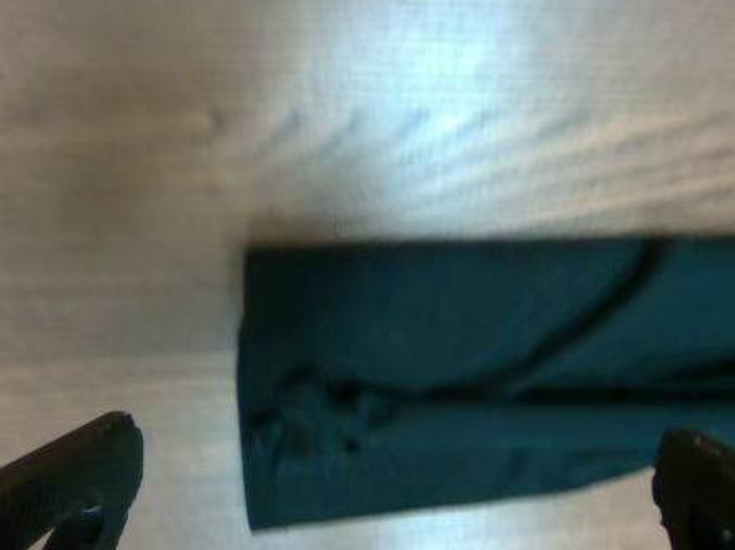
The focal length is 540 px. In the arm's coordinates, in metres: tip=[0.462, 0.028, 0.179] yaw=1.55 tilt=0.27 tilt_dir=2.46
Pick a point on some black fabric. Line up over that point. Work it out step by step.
Black fabric: pixel (471, 373)
Where the gripper would land: (337, 232)
Gap right in the picture ≈ 0.071 m
Gap up in the picture ≈ -0.078 m
Picture right, in the arm's axes = (cos(yaw), sin(yaw)) = (cos(1.55), sin(1.55)) = (0.021, 1.000)
Picture up, in the arm's axes = (-sin(yaw), cos(yaw)) = (-1.000, 0.021)
Move = gap right · picture right + gap up · picture up = 0.071 · (0.021, 1.000) + (-0.078) · (-1.000, 0.021) = (0.079, 0.069) m
Target = tip + move = (0.462, 0.028) + (0.079, 0.069) = (0.541, 0.097) m
Distance to move = √(0.079² + 0.069²) = 0.105 m
Lined up before moving (within 0.02 m)? 0.105 ≥ 0.02, so no
